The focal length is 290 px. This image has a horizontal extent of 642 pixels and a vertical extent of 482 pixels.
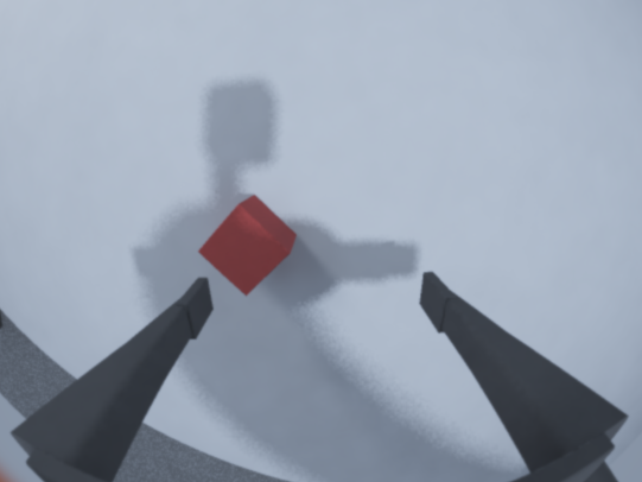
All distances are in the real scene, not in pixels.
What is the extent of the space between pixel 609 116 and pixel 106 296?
481 mm

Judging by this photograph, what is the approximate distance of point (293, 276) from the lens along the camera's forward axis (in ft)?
0.646

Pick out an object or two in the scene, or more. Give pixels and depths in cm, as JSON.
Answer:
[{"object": "block", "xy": [248, 245], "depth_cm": 15.1}]

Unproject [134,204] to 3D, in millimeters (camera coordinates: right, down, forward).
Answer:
(-137, -26, 183)

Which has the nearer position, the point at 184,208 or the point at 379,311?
the point at 184,208

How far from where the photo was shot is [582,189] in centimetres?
17.3

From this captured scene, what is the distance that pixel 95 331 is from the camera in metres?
0.221

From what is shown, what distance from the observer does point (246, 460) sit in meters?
0.269

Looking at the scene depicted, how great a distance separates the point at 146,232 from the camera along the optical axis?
189 millimetres

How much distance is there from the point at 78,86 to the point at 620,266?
539 mm

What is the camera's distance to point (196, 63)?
15.5 cm

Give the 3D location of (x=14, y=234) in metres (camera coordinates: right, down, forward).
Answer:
(-0.335, -0.005, 0.193)

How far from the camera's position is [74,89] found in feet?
0.508

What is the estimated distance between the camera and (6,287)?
0.704ft

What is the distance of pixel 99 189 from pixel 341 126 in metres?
0.189

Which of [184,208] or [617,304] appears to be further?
[617,304]

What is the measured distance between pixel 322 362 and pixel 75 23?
1.199 feet
